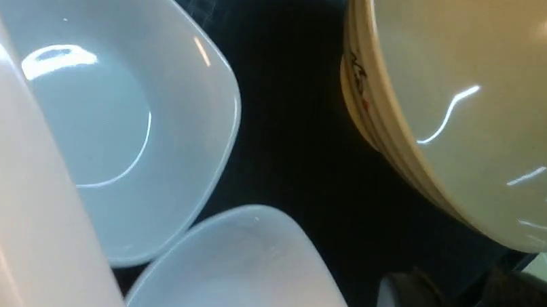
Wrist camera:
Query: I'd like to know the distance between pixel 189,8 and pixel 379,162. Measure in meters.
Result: 0.149 m
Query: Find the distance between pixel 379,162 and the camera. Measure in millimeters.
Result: 381 mm
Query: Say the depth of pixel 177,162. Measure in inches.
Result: 10.9 in
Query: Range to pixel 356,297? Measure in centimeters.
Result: 34.5 cm
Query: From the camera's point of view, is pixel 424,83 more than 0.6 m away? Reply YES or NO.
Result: NO
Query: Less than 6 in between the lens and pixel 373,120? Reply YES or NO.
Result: NO
